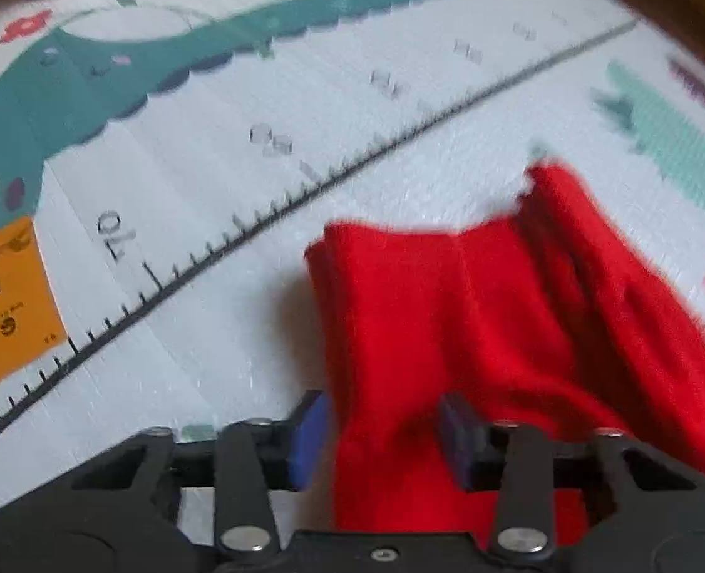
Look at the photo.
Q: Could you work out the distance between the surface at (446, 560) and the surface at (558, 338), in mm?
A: Roughly 180 mm
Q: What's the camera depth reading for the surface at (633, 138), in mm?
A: Roughly 336 mm
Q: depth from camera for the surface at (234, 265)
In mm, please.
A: Roughly 219 mm
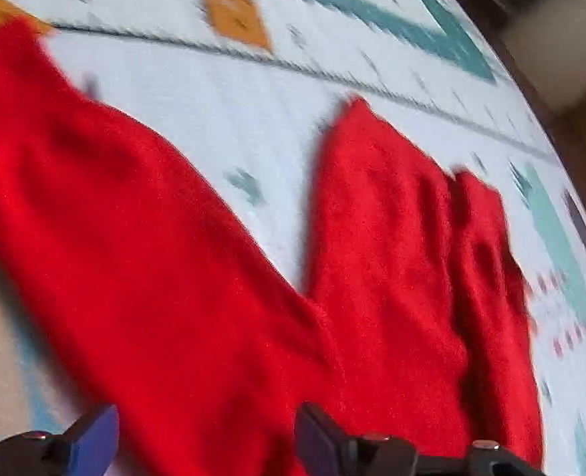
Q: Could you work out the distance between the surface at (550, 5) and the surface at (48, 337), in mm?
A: Roughly 1487 mm
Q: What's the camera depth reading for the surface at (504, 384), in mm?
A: Roughly 333 mm
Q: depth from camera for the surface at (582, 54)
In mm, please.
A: Roughly 1150 mm
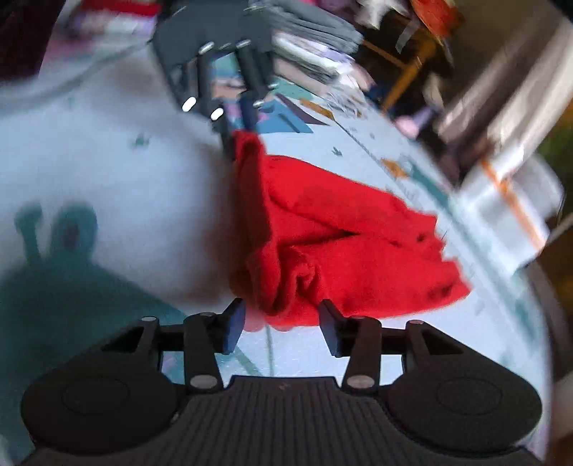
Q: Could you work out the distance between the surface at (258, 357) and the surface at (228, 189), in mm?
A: Roughly 162 mm
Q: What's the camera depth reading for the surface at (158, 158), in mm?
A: Roughly 240 mm
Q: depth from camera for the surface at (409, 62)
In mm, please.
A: Roughly 813 mm
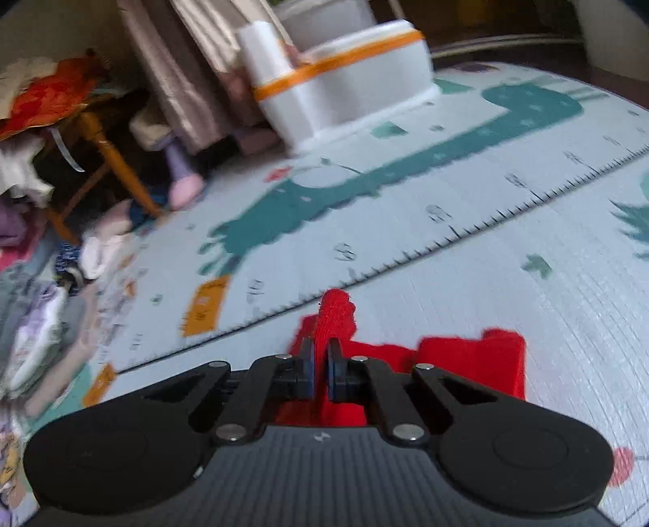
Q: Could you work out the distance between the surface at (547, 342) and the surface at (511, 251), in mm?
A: Roughly 90 mm
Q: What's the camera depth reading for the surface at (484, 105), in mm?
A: Roughly 457 mm
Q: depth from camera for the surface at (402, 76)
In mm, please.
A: Roughly 480 mm
